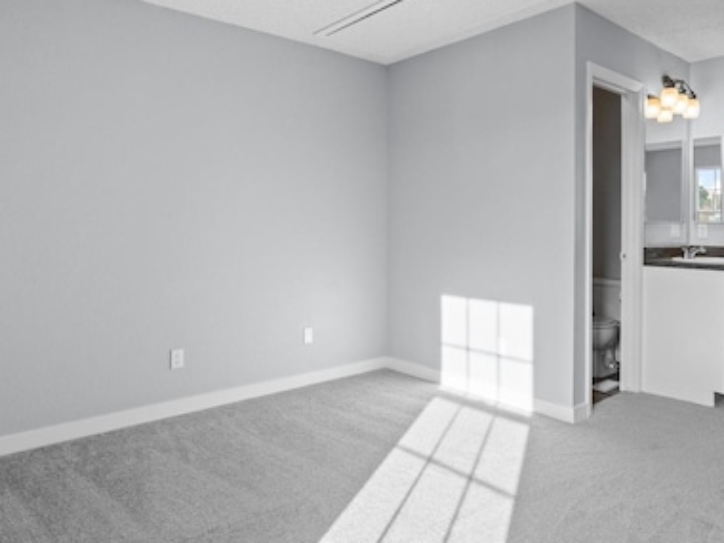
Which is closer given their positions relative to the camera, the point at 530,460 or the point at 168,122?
the point at 530,460

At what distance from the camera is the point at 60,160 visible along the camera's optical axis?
11.2 feet

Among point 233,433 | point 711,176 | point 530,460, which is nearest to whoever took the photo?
point 530,460

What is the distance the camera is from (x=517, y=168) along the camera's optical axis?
376 cm

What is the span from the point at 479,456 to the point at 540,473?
13.6 inches

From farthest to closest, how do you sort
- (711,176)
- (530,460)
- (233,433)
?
(711,176), (233,433), (530,460)

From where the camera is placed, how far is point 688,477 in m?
2.68

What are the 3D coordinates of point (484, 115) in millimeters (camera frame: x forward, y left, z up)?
(3966, -844, 1068)

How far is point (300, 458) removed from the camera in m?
3.12

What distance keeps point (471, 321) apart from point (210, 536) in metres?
2.29

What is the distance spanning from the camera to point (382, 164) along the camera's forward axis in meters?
4.83

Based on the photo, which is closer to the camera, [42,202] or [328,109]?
[42,202]

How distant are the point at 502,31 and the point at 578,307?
1864 mm

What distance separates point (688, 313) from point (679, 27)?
1908 millimetres

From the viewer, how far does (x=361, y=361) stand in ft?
15.8

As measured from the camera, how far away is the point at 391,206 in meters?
4.84

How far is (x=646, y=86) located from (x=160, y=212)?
3.39 metres

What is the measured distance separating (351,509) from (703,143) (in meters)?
3.89

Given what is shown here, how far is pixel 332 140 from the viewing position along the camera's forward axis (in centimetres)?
453

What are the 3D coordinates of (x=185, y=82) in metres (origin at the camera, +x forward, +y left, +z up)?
(3.82, 1.09, 1.19)

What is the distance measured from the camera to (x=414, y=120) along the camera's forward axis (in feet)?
15.0

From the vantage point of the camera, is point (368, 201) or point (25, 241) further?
point (368, 201)

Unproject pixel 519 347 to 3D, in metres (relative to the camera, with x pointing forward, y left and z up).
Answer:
(3.82, -1.02, -0.49)
